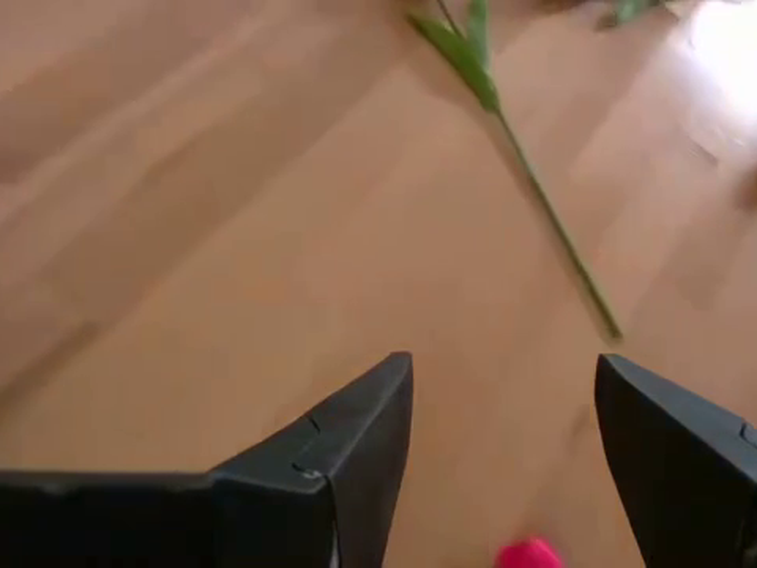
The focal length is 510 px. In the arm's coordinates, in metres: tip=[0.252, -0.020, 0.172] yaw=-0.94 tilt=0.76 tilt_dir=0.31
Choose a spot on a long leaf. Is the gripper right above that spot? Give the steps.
Long leaf: at (450, 44)
Going straight down, the gripper lands at: (365, 440)
Offset right in the image ≈ 0.045 m
Offset up in the image ≈ 0.278 m
Image right, in the arm's axes = (cos(yaw), sin(yaw)) = (cos(-0.94), sin(-0.94)) = (0.590, -0.808)
Image up, in the arm's axes = (-sin(yaw), cos(yaw)) = (0.808, 0.590)
Move = offset right × image right + offset up × image up = 0.045 × (0.590, -0.808) + 0.278 × (0.808, 0.590) = (0.251, 0.128) m
New position = tip + move = (0.252, -0.020) + (0.251, 0.128) = (0.503, 0.108) m
Distance to move = √(0.251² + 0.128²) = 0.282 m
Lined up (within 0.02 m)? 0.282 ≥ 0.02, so no
